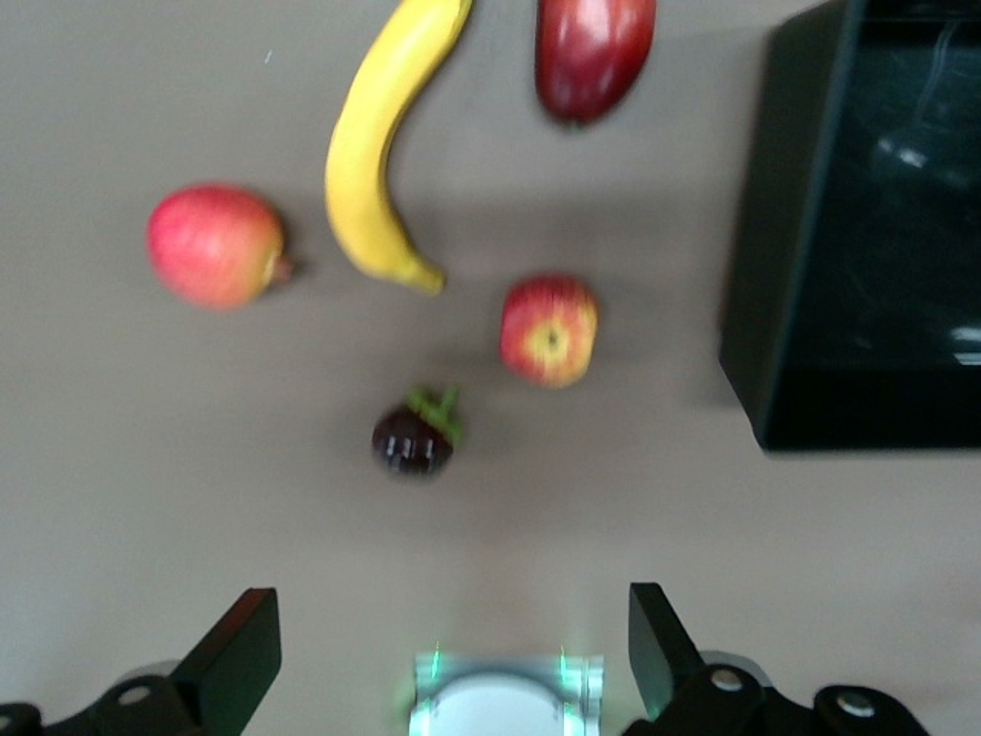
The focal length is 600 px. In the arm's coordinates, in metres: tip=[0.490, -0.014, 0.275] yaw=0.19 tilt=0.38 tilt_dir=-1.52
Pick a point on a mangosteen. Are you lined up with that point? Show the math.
Mangosteen: at (411, 437)
Spot straight below the gripper: (500, 276)
Gap right in the image ≈ -0.065 m
Gap up in the image ≈ -0.106 m
Image right, in the arm's axes = (cos(yaw), sin(yaw)) = (cos(0.19), sin(0.19)) = (0.982, 0.189)
Image up, in the arm's axes = (-sin(yaw), cos(yaw)) = (-0.189, 0.982)
Move = gap right × image right + gap up × image up = -0.065 × (0.982, 0.189) + (-0.106) × (-0.189, 0.982) = (-0.044, -0.116) m
New position = tip + move = (0.490, -0.014) + (-0.044, -0.116) = (0.446, -0.130) m
Length of the move = √((-0.044)² + (-0.116)²) = 0.124 m
Lined up (within 0.02 m)? 0.124 ≥ 0.02, so no
